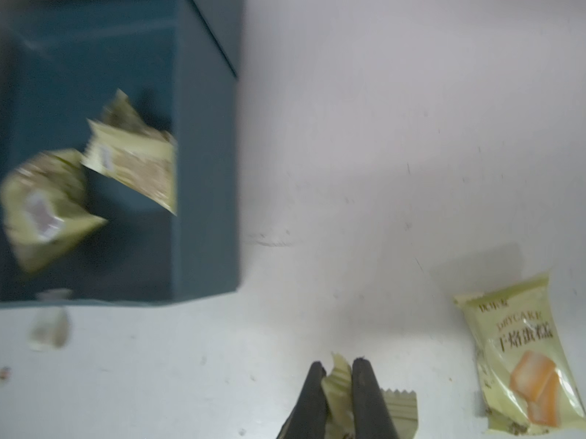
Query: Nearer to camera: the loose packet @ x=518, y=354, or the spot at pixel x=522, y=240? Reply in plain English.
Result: Checking the loose packet @ x=518, y=354 against the spot at pixel x=522, y=240, the one with less depth is the loose packet @ x=518, y=354.
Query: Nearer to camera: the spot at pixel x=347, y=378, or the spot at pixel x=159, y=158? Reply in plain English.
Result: Checking the spot at pixel x=347, y=378 against the spot at pixel x=159, y=158, the one with less depth is the spot at pixel x=347, y=378.
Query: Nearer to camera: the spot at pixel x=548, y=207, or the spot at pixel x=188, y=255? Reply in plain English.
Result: Checking the spot at pixel x=548, y=207 against the spot at pixel x=188, y=255, the one with less depth is the spot at pixel x=188, y=255.
